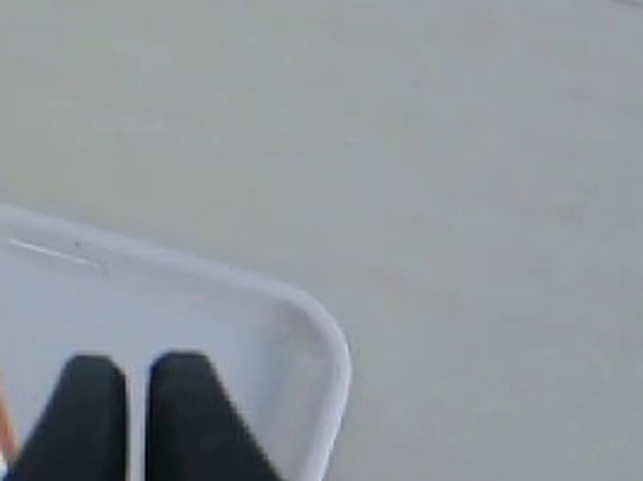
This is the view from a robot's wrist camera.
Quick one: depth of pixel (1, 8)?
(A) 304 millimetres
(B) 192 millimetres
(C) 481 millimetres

C

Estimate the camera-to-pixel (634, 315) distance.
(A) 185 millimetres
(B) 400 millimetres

B

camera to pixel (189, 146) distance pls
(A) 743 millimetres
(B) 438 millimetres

B

